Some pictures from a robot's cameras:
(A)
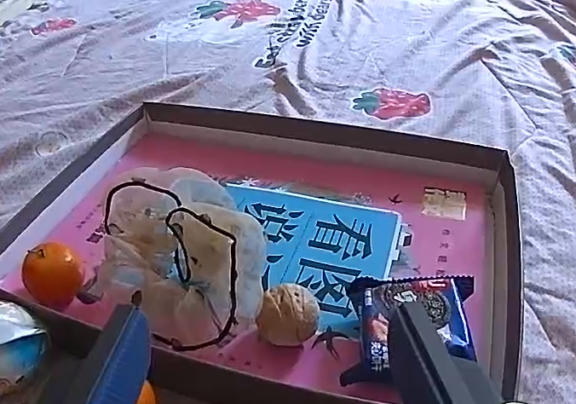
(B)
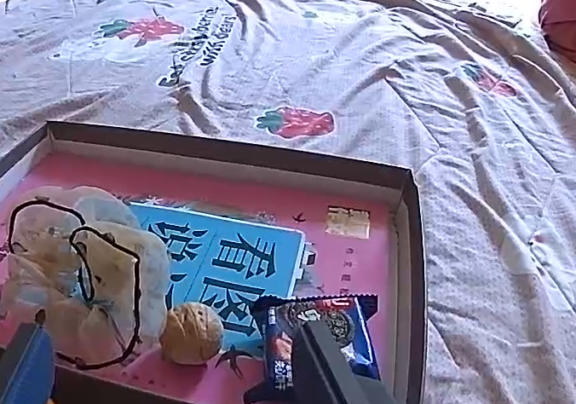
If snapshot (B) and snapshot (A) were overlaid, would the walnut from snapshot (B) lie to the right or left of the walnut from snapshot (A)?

left

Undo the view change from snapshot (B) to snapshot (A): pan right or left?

right

